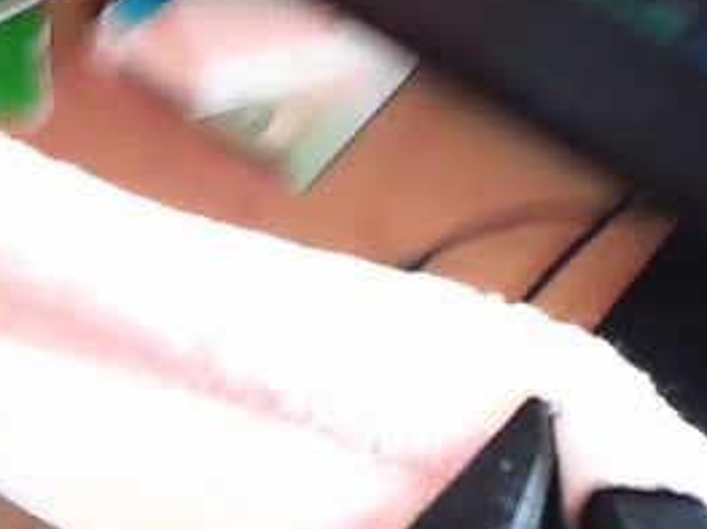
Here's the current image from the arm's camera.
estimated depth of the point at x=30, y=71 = 654 mm
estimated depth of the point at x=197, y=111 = 591 mm
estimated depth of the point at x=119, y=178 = 614 mm
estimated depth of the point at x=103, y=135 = 629 mm
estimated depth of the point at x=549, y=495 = 113 mm
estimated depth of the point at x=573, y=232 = 579 mm
